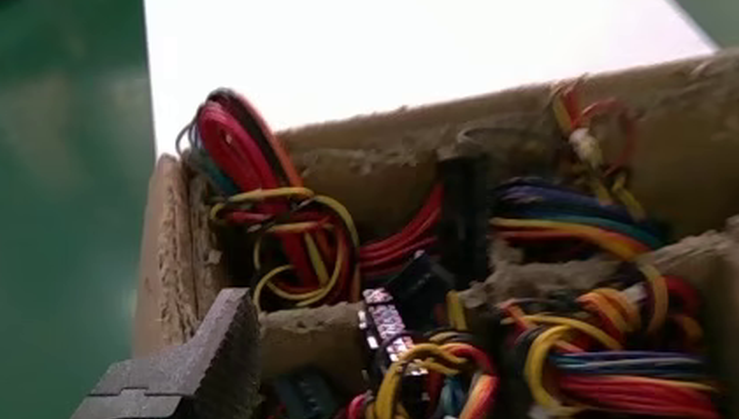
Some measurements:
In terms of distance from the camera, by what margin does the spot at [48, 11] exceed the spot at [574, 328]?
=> 186.5 centimetres
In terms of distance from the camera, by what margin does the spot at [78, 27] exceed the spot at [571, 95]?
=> 174.3 centimetres
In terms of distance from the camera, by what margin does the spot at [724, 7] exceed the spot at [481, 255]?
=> 150.2 centimetres
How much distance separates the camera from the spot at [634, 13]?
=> 79.0 centimetres
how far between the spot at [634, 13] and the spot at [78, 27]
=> 163.6 centimetres
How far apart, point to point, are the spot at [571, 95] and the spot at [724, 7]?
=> 170.8 centimetres
